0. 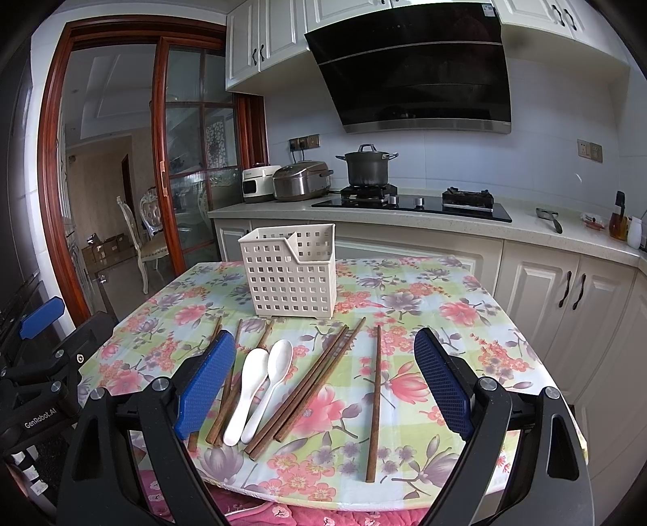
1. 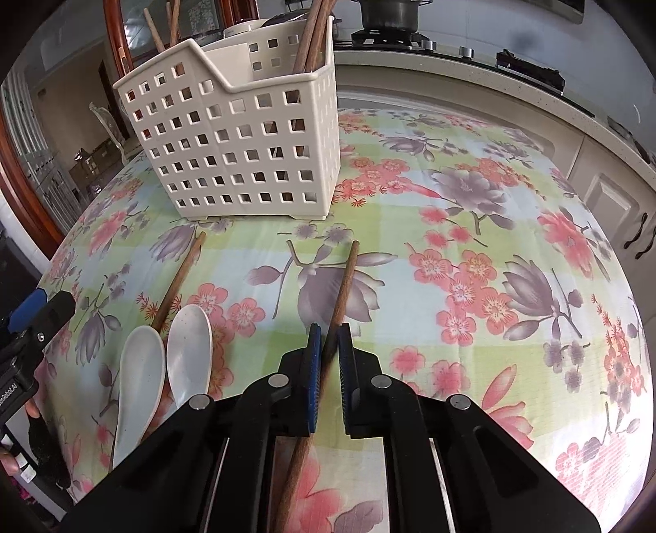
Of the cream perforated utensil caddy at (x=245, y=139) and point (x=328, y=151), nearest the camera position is the cream perforated utensil caddy at (x=245, y=139).
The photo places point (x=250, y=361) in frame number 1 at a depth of 129 millimeters.
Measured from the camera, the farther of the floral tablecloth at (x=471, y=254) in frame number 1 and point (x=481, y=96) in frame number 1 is point (x=481, y=96) in frame number 1.
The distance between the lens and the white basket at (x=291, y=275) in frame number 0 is 399 millimeters.
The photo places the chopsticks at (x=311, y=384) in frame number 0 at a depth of 286 millimeters.
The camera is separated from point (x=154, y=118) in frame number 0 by 1050 millimeters.
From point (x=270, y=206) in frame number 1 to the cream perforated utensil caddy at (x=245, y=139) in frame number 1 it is 57 millimeters.
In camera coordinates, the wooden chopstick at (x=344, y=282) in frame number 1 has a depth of 152 millimeters.
